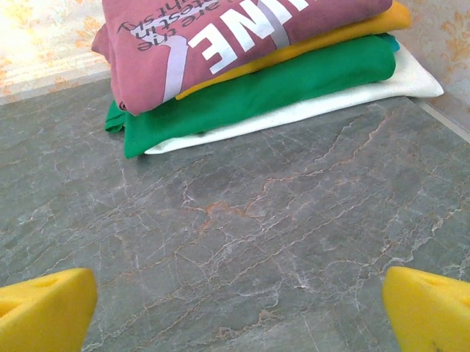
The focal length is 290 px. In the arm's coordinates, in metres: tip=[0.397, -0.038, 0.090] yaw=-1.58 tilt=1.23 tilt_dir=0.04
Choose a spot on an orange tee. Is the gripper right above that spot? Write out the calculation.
Orange tee: pixel (352, 33)
Spot straight below the gripper: (259, 343)
Error right in the image ≈ 0.103 m
Error up in the image ≈ 0.233 m
Image right, in the arm's axes = (cos(yaw), sin(yaw)) = (cos(-1.58), sin(-1.58)) = (-0.009, -1.000)
Image up, in the arm's axes = (-sin(yaw), cos(yaw)) = (1.000, -0.009)
Move = error right × image right + error up × image up = 0.103 × (-0.009, -1.000) + 0.233 × (1.000, -0.009) = (0.232, -0.105) m
New position = tip + move = (0.397, -0.038) + (0.232, -0.105) = (0.629, -0.143) m
Length of the move = √(0.232² + (-0.105)²) = 0.255 m
Lined up (within 0.02 m)? 0.255 ≥ 0.02, so no
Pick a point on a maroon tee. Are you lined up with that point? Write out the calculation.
Maroon tee: pixel (242, 37)
Spot straight below the gripper: (259, 343)
Error right in the image ≈ 0.004 m
Error up in the image ≈ 0.183 m
Image right, in the arm's axes = (cos(yaw), sin(yaw)) = (cos(-1.58), sin(-1.58)) = (-0.009, -1.000)
Image up, in the arm's axes = (-sin(yaw), cos(yaw)) = (1.000, -0.009)
Move = error right × image right + error up × image up = 0.004 × (-0.009, -1.000) + 0.183 × (1.000, -0.009) = (0.183, -0.006) m
New position = tip + move = (0.397, -0.038) + (0.183, -0.006) = (0.580, -0.044) m
Length of the move = √(0.183² + (-0.006)²) = 0.183 m
Lined up (within 0.02 m)? 0.183 ≥ 0.02, so no
